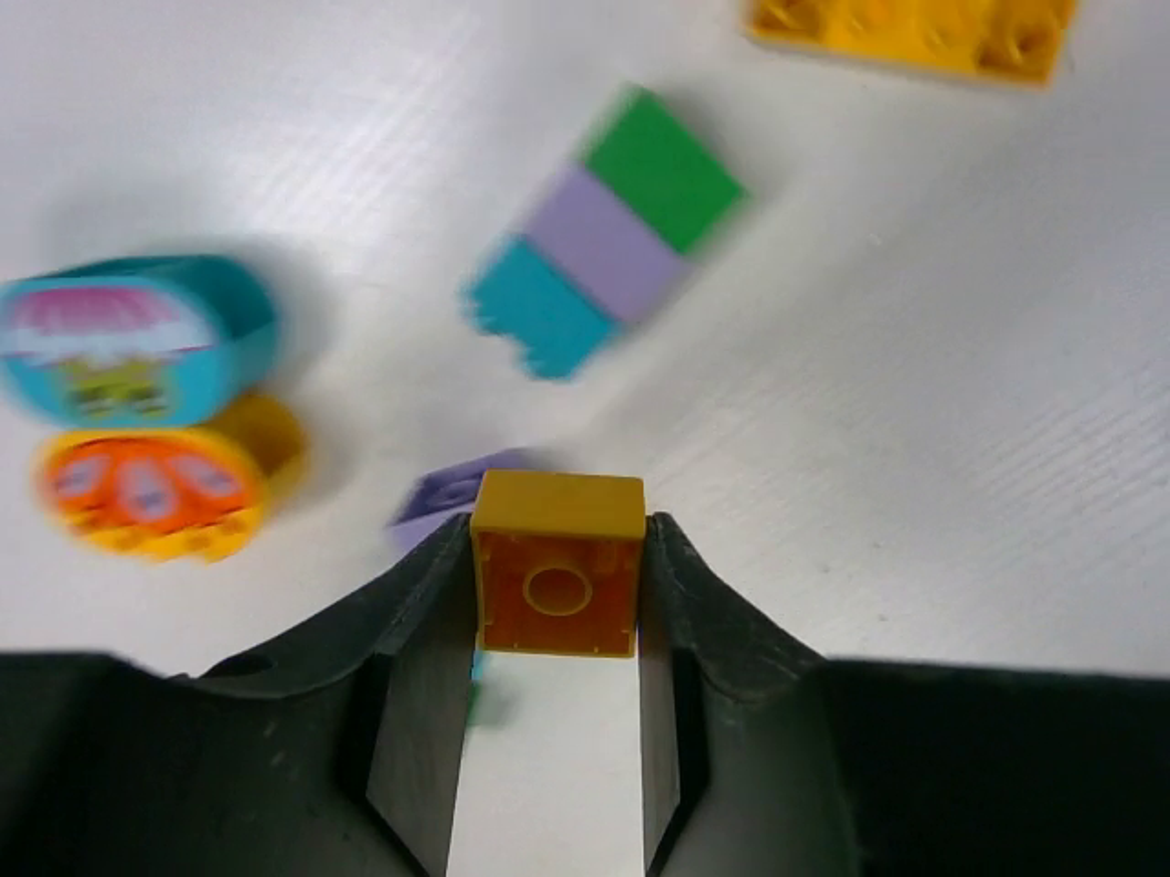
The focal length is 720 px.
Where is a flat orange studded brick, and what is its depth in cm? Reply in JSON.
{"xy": [914, 33], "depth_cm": 13.5}
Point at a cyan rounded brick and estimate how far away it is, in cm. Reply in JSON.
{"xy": [138, 338], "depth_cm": 15.9}
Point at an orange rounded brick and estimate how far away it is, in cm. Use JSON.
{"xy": [165, 485], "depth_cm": 17.5}
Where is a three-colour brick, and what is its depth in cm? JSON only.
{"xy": [607, 227], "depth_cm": 14.1}
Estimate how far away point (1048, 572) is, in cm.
20.0
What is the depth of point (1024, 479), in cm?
18.9
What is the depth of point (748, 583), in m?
0.210
